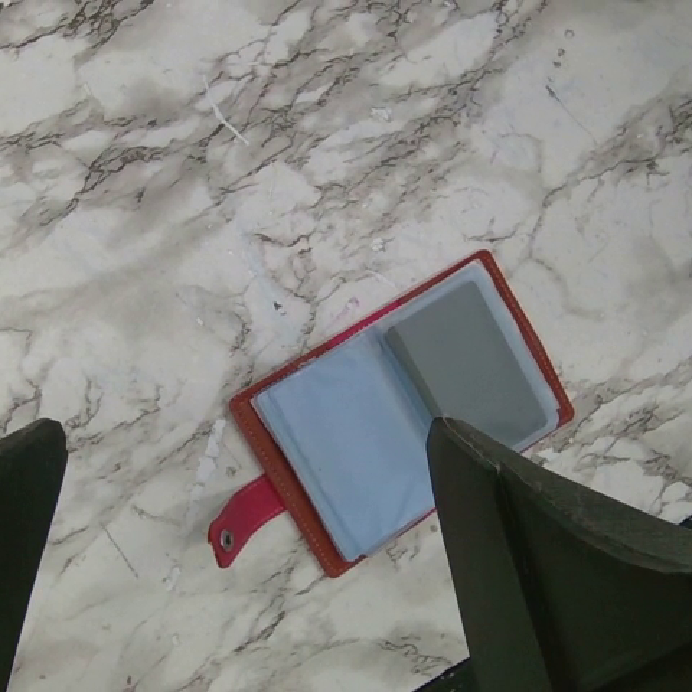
### Check: the card holder at (404, 411) lies to the left of the end effector? Write 1 for yes and 0 for no.
0

### How far must the jaws travel forward to reach the level of the card holder at (404, 411) (metres)? Digits only.
0.097

